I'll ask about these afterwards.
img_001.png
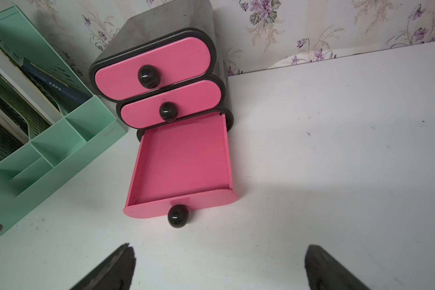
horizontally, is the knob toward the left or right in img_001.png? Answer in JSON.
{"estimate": "left"}
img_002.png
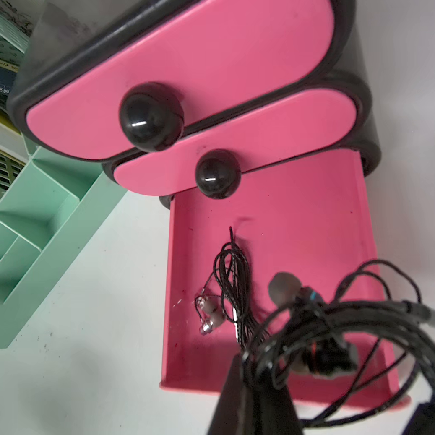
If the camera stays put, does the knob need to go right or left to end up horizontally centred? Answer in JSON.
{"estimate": "right"}
